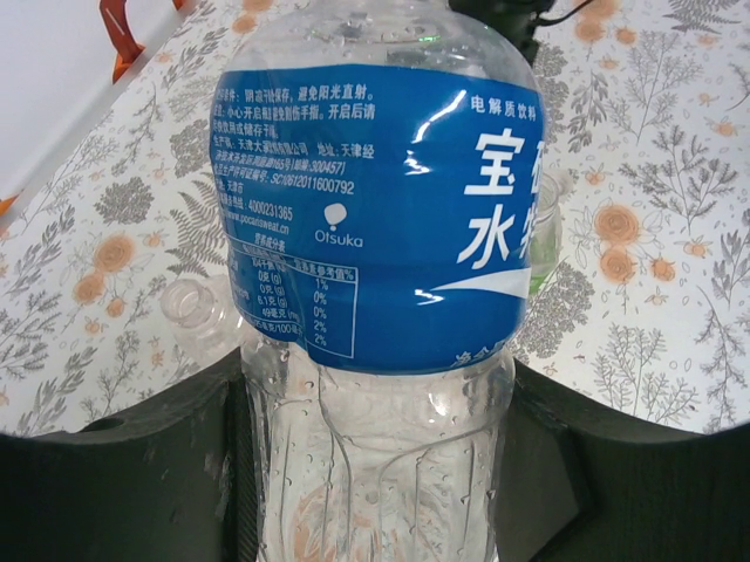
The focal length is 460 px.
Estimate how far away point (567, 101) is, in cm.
47.4
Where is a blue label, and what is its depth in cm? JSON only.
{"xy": [379, 186], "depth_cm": 6.4}
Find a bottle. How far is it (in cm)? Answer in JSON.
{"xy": [379, 123], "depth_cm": 6.2}
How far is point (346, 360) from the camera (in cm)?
7.4
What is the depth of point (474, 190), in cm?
6.7
